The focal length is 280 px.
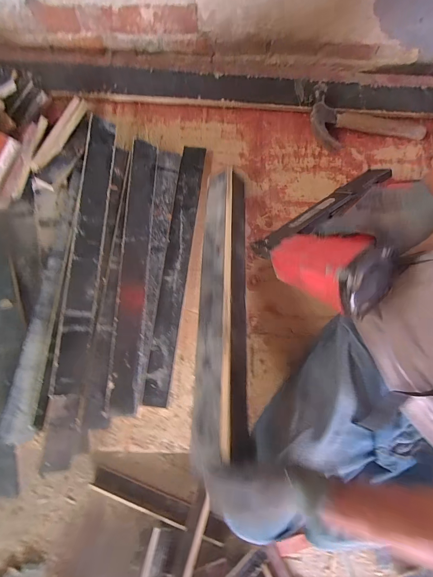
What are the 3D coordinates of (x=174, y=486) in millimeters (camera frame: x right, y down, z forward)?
(-159, 748, 1058)

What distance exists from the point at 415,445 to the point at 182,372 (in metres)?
0.366

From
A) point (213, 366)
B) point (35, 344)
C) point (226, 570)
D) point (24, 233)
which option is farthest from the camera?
point (226, 570)

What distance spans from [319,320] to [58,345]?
1.488ft

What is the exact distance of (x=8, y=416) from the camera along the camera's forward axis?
43.8cm

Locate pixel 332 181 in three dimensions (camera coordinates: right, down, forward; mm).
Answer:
(242, -223, 586)

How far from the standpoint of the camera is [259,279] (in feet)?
1.770

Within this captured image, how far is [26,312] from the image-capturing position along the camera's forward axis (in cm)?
48.8

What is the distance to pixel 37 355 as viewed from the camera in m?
0.460

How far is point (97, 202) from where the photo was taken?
20.08 inches

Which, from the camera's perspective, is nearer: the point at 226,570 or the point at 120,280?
the point at 120,280

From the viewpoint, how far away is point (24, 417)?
1.439ft

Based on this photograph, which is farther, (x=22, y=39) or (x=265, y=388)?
(x=22, y=39)

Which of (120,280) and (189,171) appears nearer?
(120,280)

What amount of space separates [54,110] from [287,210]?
0.523 metres

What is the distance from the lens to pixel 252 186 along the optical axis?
572mm

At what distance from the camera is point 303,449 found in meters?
0.406

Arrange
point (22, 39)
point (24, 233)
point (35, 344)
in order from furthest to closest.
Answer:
1. point (22, 39)
2. point (24, 233)
3. point (35, 344)

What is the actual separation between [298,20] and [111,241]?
1.988 feet

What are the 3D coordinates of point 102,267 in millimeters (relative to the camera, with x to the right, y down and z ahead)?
(-198, -36, 487)

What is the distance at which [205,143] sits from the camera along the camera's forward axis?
1.938 feet

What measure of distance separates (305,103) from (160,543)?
1.388 m

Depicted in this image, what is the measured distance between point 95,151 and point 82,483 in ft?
3.739
